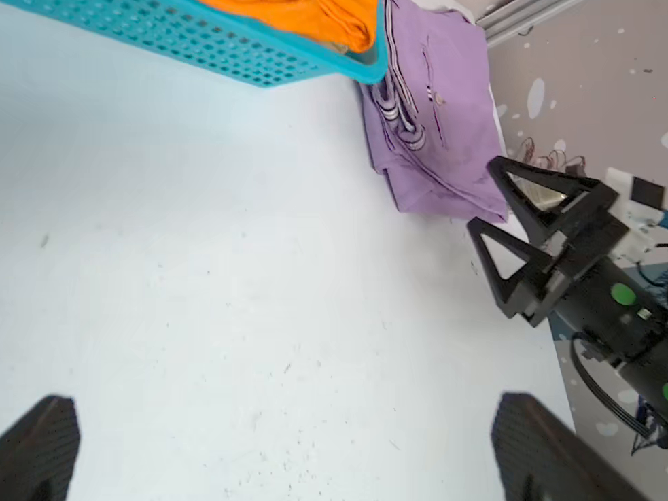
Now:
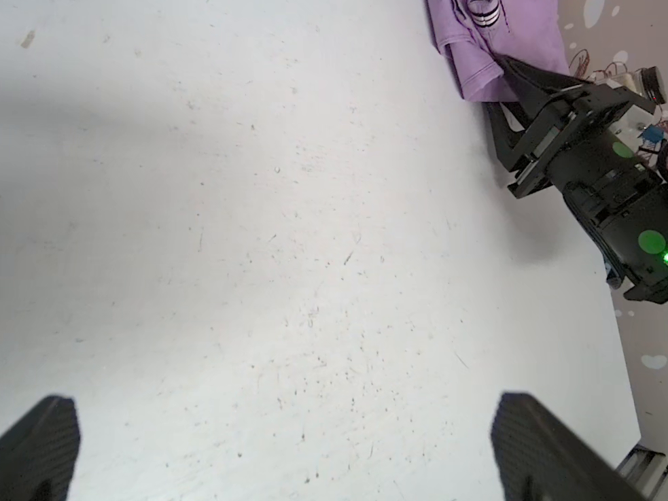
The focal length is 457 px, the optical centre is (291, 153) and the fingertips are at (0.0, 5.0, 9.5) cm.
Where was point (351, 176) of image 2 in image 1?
[292, 296]
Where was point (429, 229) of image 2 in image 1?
[364, 329]
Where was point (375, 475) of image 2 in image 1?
out of view
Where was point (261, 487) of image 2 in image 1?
out of view
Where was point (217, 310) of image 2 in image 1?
[176, 423]
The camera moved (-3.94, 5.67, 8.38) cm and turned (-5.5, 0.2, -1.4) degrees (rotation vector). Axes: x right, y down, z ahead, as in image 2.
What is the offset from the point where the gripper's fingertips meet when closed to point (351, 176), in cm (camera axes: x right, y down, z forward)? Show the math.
Match in image 1: (292, 296)
Lens distortion: small, but non-square pixels can throw off triangulation
Estimated depth ≈ 28.0 cm
Right of the camera = (x − centre x) × depth / focal length = (351 − 291) × 28.0 / 457 = 3.7 cm
Down from the camera = (y − centre y) × depth / focal length = (176 − 153) × 28.0 / 457 = 1.4 cm
From the fingertips = (right, down, depth) − fingertips = (3.7, 1.4, 28.0) − (0.0, 5.0, 9.5) = (3.7, -3.6, 18.5) cm
If I closed now, would that point be between the fingertips? no
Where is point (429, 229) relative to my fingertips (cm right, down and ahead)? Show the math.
Match in image 1: (364, 329)
Lens distortion: small
With the camera's turn undone = (364, 329) rotated by (5.5, -0.2, 1.4) degrees = (356, 282)
Disparity in x = 356 − 429 = -73 px
Pixels from centre = 356 − 291 = 65 px
Depth = (focal length × move right − pixels from centre × move ahead) / disparity = (457 × (-3.94) − 65 × 8.38) / (-73) = (-1800.58 − 544.7) / (-73) = -2345.28 / (-73) = 32.1 cm
Right of the camera ≈ 9.7 cm
Down from the camera ≈ 5.0 cm
From the fingertips = (right, down, depth) − fingertips = (9.7, 5.0, 32.1) − (0.0, 5.0, 9.5) = (9.7, 0.0, 22.6) cm
If I closed now, would that point be between the fingertips? no
